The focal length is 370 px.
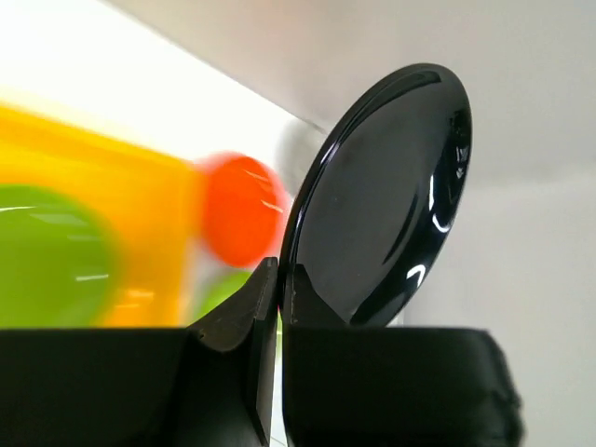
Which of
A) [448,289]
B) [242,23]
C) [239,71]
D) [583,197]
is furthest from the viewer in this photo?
[448,289]

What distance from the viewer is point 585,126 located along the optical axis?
0.51 meters

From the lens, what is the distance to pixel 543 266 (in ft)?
2.40

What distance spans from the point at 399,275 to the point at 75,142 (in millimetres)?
285

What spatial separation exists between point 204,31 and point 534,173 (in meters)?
0.63

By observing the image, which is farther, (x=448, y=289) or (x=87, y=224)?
(x=448, y=289)

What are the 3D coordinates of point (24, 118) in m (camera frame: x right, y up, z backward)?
(-0.209, 0.083, -0.276)

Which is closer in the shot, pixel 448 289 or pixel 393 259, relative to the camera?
pixel 393 259

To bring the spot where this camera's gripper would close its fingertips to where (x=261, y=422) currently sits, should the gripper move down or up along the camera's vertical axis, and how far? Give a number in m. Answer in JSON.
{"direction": "down", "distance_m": 0.029}

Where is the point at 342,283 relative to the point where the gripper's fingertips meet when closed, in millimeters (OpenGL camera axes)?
(27, -10, -22)

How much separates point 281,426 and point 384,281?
0.441 feet

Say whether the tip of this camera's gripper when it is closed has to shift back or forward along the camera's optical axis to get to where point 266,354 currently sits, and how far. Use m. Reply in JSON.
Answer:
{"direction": "back", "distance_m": 0.107}

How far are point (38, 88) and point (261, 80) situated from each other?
260mm

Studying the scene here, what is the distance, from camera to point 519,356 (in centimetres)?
72.5

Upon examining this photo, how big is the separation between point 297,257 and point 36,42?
1.160ft

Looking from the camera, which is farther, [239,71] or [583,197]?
[583,197]

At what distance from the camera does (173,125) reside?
1.401 ft

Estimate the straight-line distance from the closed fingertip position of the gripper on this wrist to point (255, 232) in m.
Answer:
0.36

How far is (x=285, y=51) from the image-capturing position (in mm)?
432

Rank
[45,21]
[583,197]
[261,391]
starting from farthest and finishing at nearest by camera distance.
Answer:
[583,197] > [45,21] > [261,391]

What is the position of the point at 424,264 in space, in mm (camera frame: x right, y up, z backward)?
(76, -23, -219)

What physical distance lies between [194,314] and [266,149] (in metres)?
0.25

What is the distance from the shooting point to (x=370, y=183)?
6.28 inches

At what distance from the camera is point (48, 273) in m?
0.32

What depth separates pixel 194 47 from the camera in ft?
1.45

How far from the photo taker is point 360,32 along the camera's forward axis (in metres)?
0.39

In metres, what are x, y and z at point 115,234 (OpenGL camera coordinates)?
(-0.186, -0.007, -0.370)
